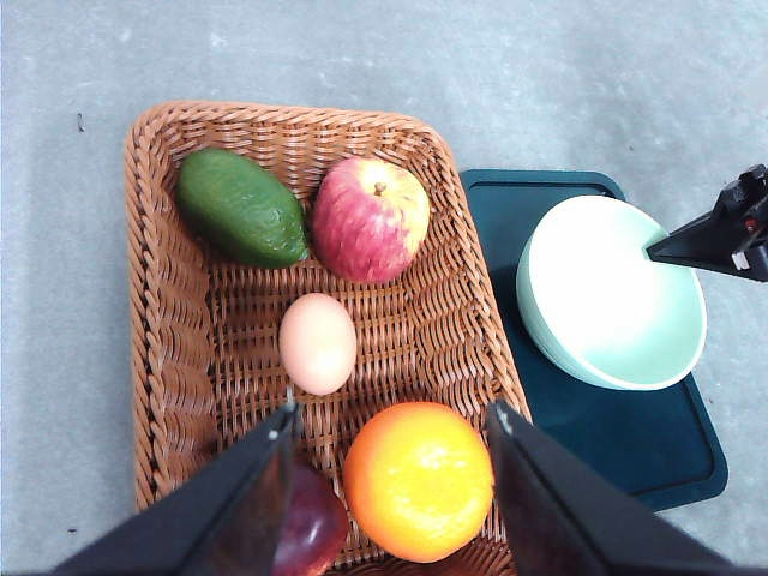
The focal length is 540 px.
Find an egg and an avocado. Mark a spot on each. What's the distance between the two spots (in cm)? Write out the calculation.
Egg: pixel (318, 342), depth ≈ 29.7 cm
Avocado: pixel (233, 203), depth ≈ 30.1 cm
Gap across the image ≈ 9.0 cm
Depth gap = 30.1 - 29.7 = 0.4 cm
Distance = √(gap across the image² + depth gap²) = √(9.0² + 0.4²) = 9.0 cm
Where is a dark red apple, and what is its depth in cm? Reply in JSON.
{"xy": [313, 534], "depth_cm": 24.2}
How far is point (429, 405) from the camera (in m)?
0.291
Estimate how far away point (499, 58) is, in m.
0.523
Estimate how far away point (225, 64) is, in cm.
42.0
